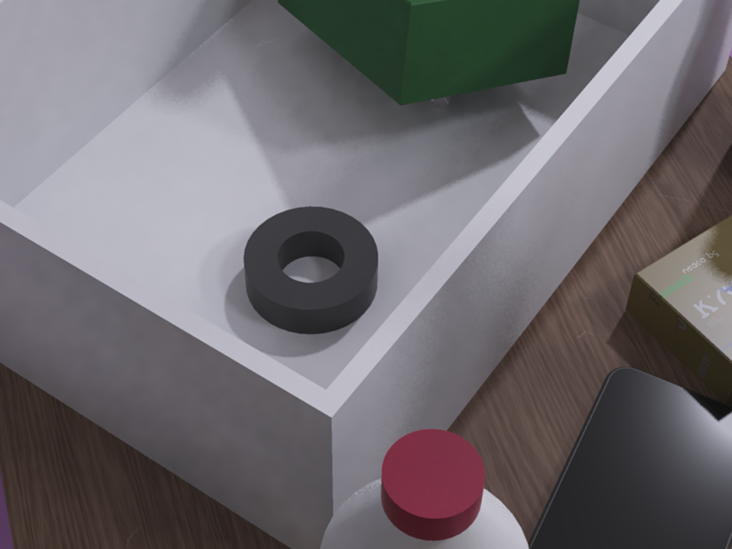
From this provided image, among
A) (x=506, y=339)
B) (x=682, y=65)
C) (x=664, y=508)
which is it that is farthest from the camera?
(x=682, y=65)

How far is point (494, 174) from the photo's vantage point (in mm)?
719

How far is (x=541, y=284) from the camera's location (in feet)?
2.122

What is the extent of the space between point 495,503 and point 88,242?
0.318 metres

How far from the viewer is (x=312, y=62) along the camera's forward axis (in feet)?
2.532

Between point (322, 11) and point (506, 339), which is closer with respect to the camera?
point (506, 339)

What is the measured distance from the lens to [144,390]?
1.855 ft

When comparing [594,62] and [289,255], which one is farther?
[594,62]

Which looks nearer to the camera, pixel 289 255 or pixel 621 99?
pixel 621 99

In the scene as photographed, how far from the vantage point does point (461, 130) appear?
739mm

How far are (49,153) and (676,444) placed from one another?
343 millimetres

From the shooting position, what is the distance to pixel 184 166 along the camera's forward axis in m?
0.720

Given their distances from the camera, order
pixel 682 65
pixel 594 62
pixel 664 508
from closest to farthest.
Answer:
pixel 664 508, pixel 682 65, pixel 594 62

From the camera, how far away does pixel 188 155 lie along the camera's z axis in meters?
0.725

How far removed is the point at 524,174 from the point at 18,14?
250mm

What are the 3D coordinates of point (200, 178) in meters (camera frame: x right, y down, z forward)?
(-0.086, -0.050, 0.715)

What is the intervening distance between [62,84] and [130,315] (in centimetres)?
20.6

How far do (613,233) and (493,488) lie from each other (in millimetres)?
163

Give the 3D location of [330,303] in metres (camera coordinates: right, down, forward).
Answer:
(-0.016, 0.013, 0.640)

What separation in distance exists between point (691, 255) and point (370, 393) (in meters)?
0.217

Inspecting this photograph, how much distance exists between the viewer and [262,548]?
1.916ft

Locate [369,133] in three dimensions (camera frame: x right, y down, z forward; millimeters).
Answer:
(2, -75, 737)

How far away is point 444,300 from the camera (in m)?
0.531
